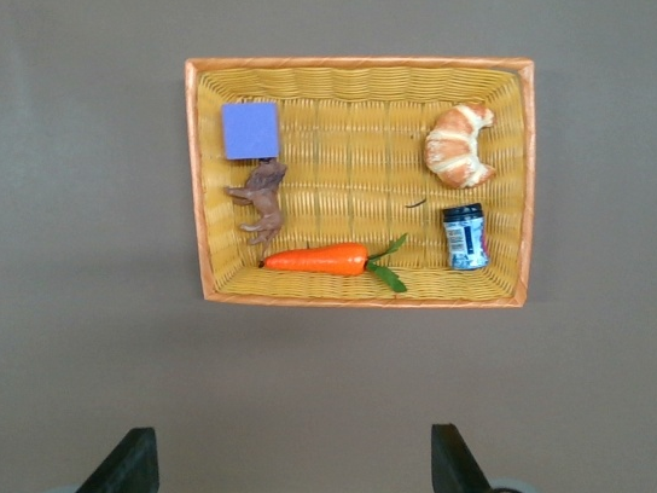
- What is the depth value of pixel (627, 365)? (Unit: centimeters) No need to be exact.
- About 62 cm.
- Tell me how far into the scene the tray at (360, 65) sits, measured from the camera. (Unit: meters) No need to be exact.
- About 0.52 m.
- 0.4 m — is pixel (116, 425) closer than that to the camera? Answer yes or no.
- No.
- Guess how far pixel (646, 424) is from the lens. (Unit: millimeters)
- About 626 mm.
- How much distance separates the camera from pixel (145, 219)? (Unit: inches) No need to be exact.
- About 24 in.
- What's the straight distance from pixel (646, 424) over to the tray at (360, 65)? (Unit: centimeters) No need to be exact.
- About 61 cm.
